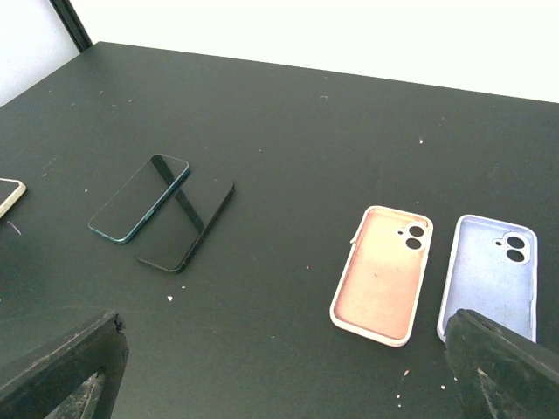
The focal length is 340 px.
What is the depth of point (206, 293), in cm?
36.9
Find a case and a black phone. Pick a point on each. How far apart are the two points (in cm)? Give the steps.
Case: at (373, 305), depth ≈ 33.5 cm
Black phone: at (175, 231), depth ≈ 42.0 cm
Offset in the image plane ≈ 22.9 cm
Depth offset = 42.0 - 33.5 = 8.5 cm
Distance = √(offset in the image plane² + depth offset²) = √(22.9² + 8.5²) = 24.4 cm
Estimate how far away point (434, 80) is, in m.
0.54
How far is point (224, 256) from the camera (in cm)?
39.6
